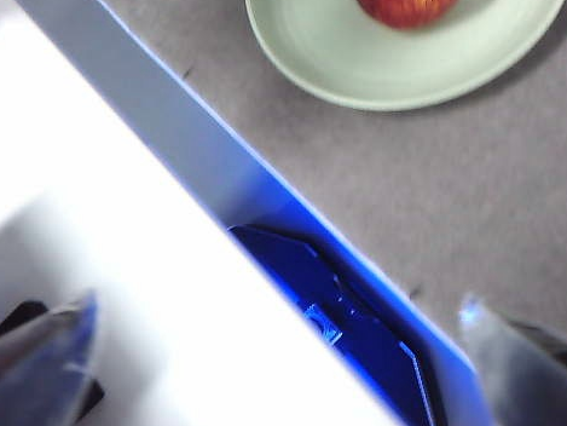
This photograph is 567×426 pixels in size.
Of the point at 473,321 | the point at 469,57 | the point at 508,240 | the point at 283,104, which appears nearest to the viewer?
the point at 473,321

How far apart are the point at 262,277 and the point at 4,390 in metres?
0.249

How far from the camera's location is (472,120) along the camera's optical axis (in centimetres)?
32.4

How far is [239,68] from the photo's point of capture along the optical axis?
14.78 inches

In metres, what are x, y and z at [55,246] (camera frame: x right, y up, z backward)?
(-0.159, -0.023, -0.382)

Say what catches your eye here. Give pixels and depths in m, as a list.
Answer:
- plate (324, 24): 0.363 m

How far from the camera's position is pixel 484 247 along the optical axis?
1.011ft

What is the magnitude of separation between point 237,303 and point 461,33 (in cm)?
21.6

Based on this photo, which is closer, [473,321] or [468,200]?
[473,321]

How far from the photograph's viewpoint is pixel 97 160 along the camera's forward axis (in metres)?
0.388

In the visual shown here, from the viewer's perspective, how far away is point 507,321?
0.380 ft

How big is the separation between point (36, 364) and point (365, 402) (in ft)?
0.773

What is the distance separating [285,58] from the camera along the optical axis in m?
0.359

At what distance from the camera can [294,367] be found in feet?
1.046

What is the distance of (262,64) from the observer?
0.371m

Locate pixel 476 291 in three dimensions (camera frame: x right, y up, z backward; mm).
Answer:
(108, -43, -305)

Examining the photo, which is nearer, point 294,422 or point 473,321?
point 473,321

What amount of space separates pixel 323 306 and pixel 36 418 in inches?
34.34
